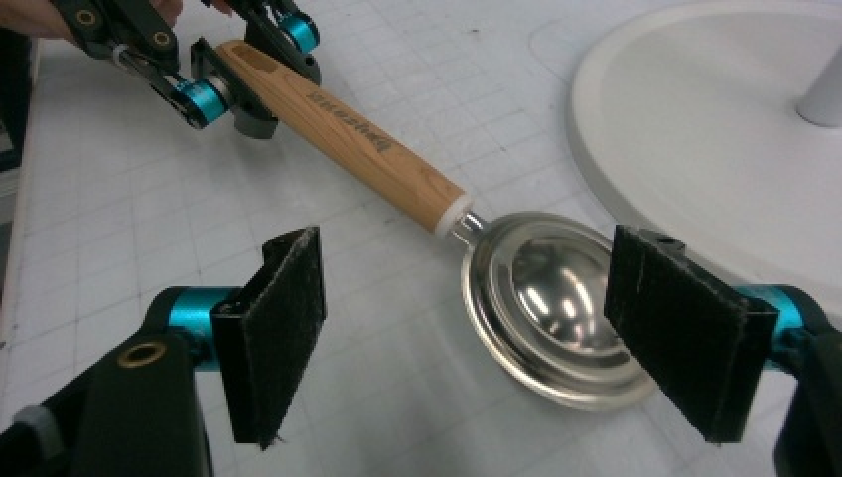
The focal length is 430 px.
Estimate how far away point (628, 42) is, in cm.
22.8
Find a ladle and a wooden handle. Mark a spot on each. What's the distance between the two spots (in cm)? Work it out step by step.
Ladle: pixel (537, 255), depth ~ 15.1 cm
Wooden handle: pixel (338, 130), depth ~ 15.8 cm
Gap in the image plane ~ 8.4 cm
Depth gap = 15.8 - 15.1 = 0.7 cm
Total distance = sqrt(gap in the image plane**2 + depth gap**2) = sqrt(8.4**2 + 0.7**2) = 8.4 cm
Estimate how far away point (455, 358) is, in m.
0.146
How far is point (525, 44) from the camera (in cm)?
25.4
